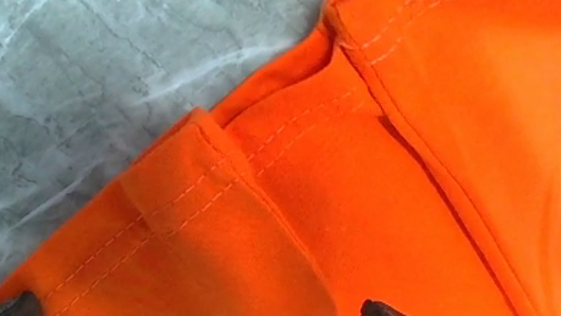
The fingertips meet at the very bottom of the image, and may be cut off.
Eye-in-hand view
[request] left or right for the orange cloth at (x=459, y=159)
Tell me briefly.
[reply] The answer is right.
[request] From the tips of the fingers, how far forward along the approach axis is the orange cloth? Tell me briefly.
[reply] Roughly 4.5 centimetres.
